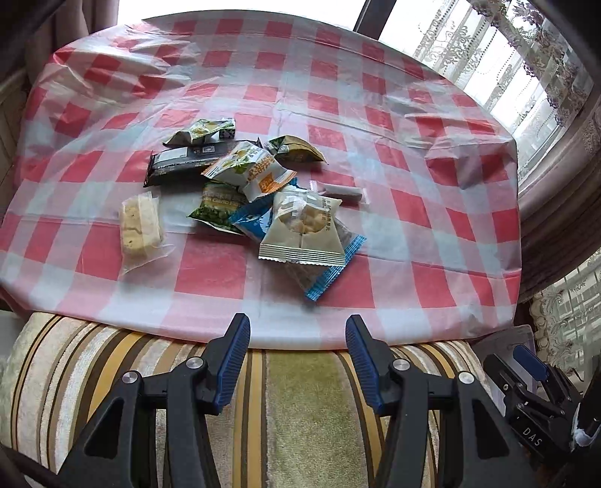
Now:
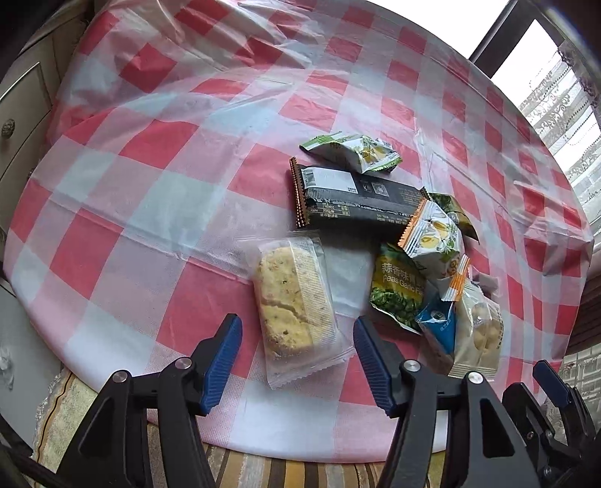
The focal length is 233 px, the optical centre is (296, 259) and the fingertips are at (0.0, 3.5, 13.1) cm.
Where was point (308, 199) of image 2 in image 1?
[152, 169]
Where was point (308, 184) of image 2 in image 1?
[155, 161]
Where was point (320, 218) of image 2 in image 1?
[155, 177]
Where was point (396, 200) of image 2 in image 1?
[221, 152]
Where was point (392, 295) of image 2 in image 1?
[203, 208]
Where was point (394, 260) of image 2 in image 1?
[212, 188]
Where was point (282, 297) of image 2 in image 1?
[131, 224]
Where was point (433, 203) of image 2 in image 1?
[246, 142]
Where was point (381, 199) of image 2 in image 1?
[207, 155]
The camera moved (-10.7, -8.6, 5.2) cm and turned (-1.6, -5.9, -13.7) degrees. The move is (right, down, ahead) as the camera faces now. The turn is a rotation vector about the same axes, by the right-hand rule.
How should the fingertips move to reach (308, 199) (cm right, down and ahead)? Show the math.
In image 1: (152, 169)
Lens distortion: too large to triangulate
Depth by eye ≈ 14.5 cm
Right of the camera ≈ 0.8 cm
Down from the camera ≈ -3.9 cm
Offset = (right, down, depth) − fingertips = (0.8, -3.9, 14.5) − (0.0, 3.5, 13.1) = (0.8, -7.4, 1.4) cm
If I closed now, would that point be between the fingertips? no
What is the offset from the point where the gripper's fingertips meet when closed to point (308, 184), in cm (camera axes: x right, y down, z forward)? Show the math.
In image 1: (155, 161)
Lens distortion: too large to triangulate
Depth by eye ≈ 15.1 cm
Right of the camera ≈ 0.8 cm
Down from the camera ≈ -5.1 cm
Offset = (right, down, depth) − fingertips = (0.8, -5.1, 15.1) − (0.0, 3.5, 13.1) = (0.8, -8.6, 2.0) cm
If I closed now, would that point be between the fingertips? no
